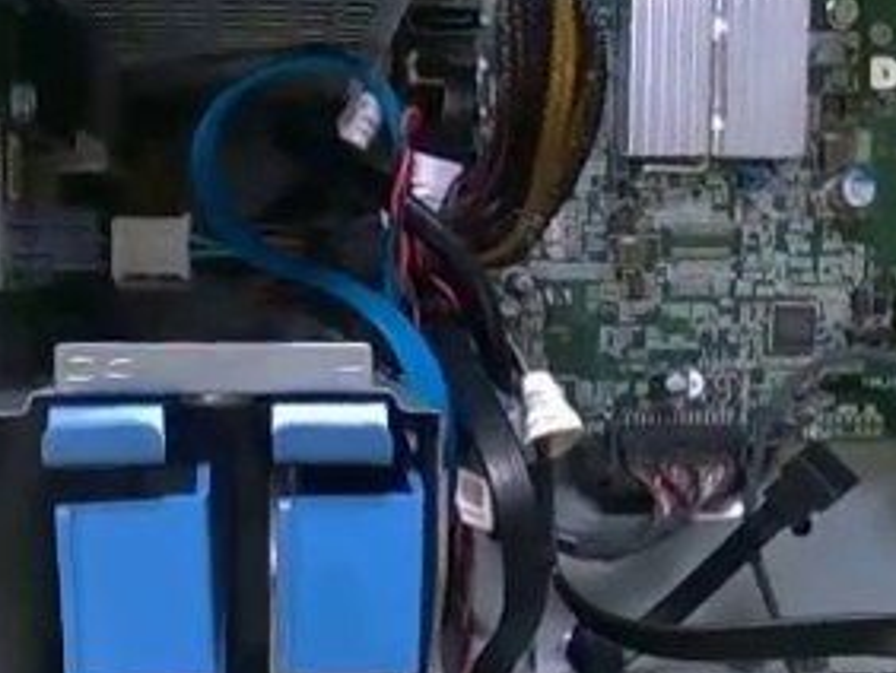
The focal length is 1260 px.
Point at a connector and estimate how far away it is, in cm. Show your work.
Pixel: (554, 423)
Opposite edges: (522, 380), (565, 451)
Span in pixels = √((565 - 522)² + (451 - 380)²) = 83 px
True span ≈ 1.6 cm
Distance from the camera = focal length × true span / span in pixels = 1260 × 1.6 / 83 = 24.3 cm
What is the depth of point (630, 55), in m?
0.300
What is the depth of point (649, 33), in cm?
29.9
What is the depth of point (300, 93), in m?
0.245
